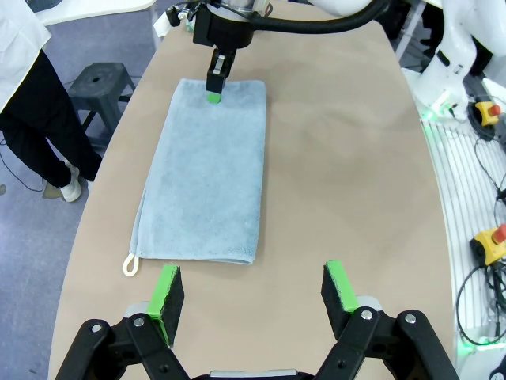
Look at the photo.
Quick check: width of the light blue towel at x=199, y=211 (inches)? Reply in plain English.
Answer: Maybe 6.9 inches.
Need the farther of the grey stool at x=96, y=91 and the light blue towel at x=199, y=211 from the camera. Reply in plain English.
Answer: The grey stool is further away.
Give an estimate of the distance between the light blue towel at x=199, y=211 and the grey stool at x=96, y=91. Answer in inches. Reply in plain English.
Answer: It's about 44.2 inches.
